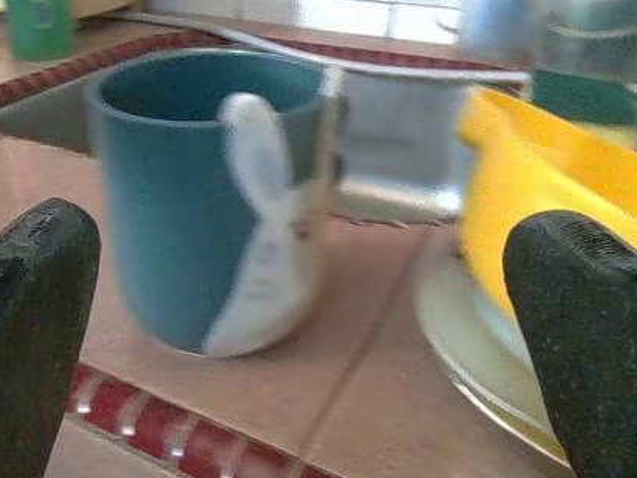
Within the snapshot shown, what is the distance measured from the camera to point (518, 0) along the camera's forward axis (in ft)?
1.878

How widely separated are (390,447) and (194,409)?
0.067 m

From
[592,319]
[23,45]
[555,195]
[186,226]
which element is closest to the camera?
[592,319]

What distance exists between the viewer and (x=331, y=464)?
0.199m

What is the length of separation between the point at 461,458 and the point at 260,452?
0.063 metres

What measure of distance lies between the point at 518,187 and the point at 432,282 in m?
0.055

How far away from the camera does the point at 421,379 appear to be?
0.762 ft

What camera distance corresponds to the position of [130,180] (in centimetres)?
19.1

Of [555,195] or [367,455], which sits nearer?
[555,195]

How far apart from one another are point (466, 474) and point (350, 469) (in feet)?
0.115

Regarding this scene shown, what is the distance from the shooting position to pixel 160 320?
224mm

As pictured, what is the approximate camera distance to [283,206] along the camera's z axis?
0.637 ft

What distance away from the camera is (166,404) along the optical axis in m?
0.216

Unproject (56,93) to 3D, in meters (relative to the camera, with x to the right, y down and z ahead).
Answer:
(-0.240, -0.133, 0.540)

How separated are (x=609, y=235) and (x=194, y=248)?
0.132 m

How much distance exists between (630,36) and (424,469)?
1.435 feet

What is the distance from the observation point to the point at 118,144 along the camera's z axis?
183 mm

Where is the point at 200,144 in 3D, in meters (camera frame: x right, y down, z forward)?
(-0.034, -0.027, 0.175)

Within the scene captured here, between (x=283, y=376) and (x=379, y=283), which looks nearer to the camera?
(x=283, y=376)

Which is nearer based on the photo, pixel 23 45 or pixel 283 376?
pixel 283 376

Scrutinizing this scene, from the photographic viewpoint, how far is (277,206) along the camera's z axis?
0.632 ft

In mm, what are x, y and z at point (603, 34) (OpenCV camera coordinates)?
(223, -161, 503)

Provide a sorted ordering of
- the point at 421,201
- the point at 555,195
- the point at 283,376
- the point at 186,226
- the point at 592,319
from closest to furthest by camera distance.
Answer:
the point at 592,319 < the point at 555,195 < the point at 186,226 < the point at 283,376 < the point at 421,201
